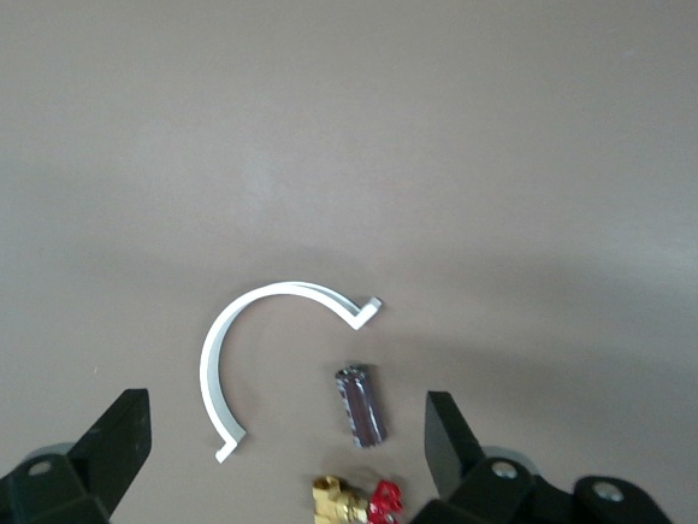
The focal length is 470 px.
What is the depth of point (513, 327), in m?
0.375
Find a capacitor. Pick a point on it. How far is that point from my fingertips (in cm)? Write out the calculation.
Where the fingertips would meet: pixel (287, 416), depth ≈ 16.4 cm
Capacitor: pixel (361, 405), depth ≈ 37.8 cm
Ahead = object depth - fingertip depth = 37.8 - 16.4 = 21.4 cm
Right of the fingertips ≈ 4.7 cm
Down from the fingertips ≈ 7.2 cm
Distance = √(ahead² + right² + down²) = √(21.4² + 4.7² + 7.2²) = 23.1 cm
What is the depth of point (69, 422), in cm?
46.7
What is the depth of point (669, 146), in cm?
34.8
